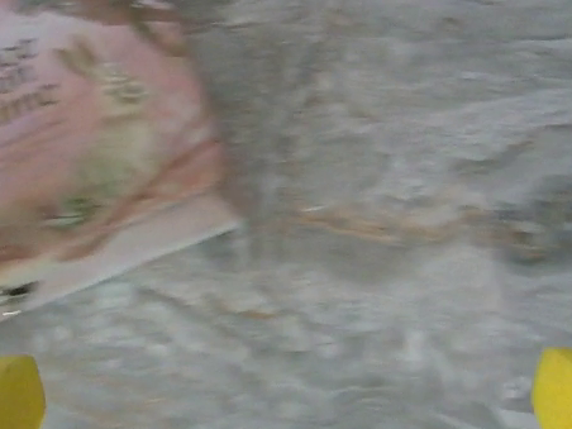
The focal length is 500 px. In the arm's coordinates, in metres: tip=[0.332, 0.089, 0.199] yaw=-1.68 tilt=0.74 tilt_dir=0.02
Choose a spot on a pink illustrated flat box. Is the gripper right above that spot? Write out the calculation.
Pink illustrated flat box: pixel (27, 139)
Spot straight below the gripper: (326, 352)
Offset right in the picture ≈ -0.127 m
Offset up in the picture ≈ 0.094 m
Picture right, in the arm's axes = (cos(yaw), sin(yaw)) = (cos(-1.68), sin(-1.68)) = (-0.109, -0.994)
Picture up, in the arm's axes = (-sin(yaw), cos(yaw)) = (0.994, -0.109)
Move = offset right · picture right + offset up · picture up = -0.127 · (-0.109, -0.994) + 0.094 · (0.994, -0.109) = (0.107, 0.116) m
Target = tip + move = (0.332, 0.089) + (0.107, 0.116) = (0.439, 0.205) m
Distance to move = √(0.107² + 0.116²) = 0.158 m
Lined up (within 0.02 m)? 0.158 ≥ 0.02, so no
